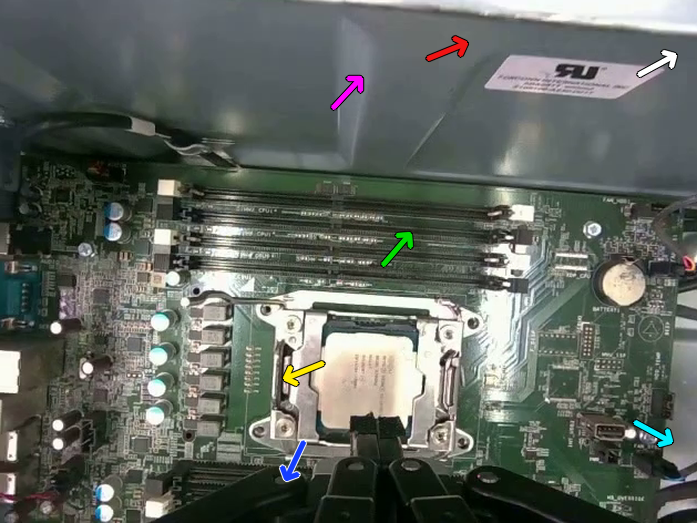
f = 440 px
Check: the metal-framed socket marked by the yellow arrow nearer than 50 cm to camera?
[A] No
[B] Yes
B
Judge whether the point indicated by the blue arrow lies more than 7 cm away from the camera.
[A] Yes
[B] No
A
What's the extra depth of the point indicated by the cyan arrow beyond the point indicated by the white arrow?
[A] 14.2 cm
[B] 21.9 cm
A
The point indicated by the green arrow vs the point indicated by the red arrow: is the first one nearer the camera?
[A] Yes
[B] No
B
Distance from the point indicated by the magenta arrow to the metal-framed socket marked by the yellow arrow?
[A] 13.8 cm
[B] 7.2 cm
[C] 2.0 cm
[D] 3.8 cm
A
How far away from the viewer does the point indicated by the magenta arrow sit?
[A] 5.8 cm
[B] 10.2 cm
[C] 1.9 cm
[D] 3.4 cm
B
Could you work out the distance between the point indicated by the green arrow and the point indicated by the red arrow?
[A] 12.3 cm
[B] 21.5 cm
A
